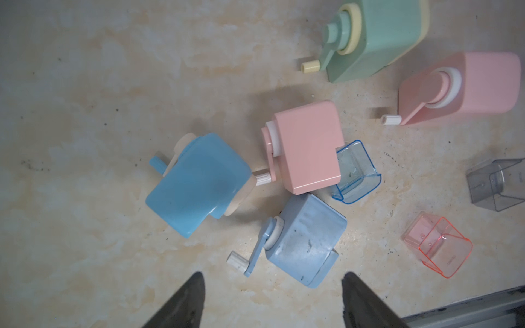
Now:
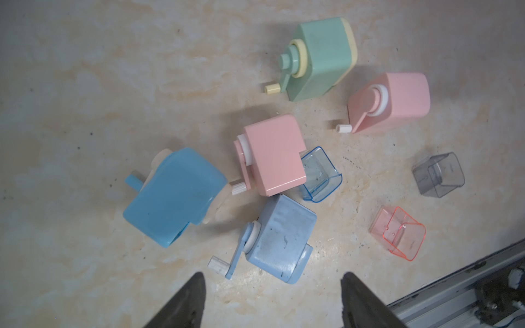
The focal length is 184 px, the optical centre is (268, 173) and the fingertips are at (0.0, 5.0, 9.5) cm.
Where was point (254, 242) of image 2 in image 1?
[275, 240]
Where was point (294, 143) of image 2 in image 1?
[330, 138]
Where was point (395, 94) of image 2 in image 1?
[471, 82]
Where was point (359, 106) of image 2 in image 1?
[417, 94]
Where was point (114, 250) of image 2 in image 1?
[139, 229]
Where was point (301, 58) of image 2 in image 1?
[353, 30]
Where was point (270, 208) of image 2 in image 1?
[295, 206]
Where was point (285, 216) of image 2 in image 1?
[311, 219]
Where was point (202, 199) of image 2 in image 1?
[224, 191]
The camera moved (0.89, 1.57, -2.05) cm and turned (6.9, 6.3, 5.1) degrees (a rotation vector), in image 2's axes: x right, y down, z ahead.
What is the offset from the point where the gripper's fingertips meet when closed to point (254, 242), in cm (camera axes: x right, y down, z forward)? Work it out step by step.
In image 1: (275, 240)
Lens distortion: small
With the camera's turn undone = (275, 240) rotated by (-6.9, -6.3, -5.1) degrees = (262, 266)
Shift in y = 266 - 242 = 24 px
Pixels from centre = 266 - 173 = 93 px
Depth = (focal length * move down - pixels from centre * move ahead) / shift = (184 * 1.57 - 93 * (-2.05)) / 24 = (288.88 - (-190.65)) / 24 = 479.53 / 24 = 20.0 cm
Right of the camera ≈ -1.6 cm
Down from the camera ≈ 6.9 cm
Offset = (right, down, depth) - fingertips = (-1.6, 6.9, 20.0) - (0.0, 5.0, 9.5) = (-1.6, 1.9, 10.5) cm
Between the fingers? no
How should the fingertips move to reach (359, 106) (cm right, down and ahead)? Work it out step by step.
In image 1: (417, 94)
Lens distortion: small
With the camera's turn undone = (417, 94) rotated by (-6.9, -6.3, -5.1) degrees = (375, 113)
Shift in x = 375 - 359 = 16 px
Pixels from centre = 375 - 268 = 107 px
Depth = (focal length * move right - pixels from centre * move ahead) / shift = (184 * 0.89 - 107 * (-2.05)) / 16 = (163.76 - (-219.35)) / 16 = 383.11 / 16 = 23.9 cm
Right of the camera ≈ 11.8 cm
Down from the camera ≈ -8.2 cm
Offset = (right, down, depth) - fingertips = (11.8, -8.2, 23.9) - (0.0, 5.0, 9.5) = (11.8, -13.2, 14.4) cm
Between the fingers? no
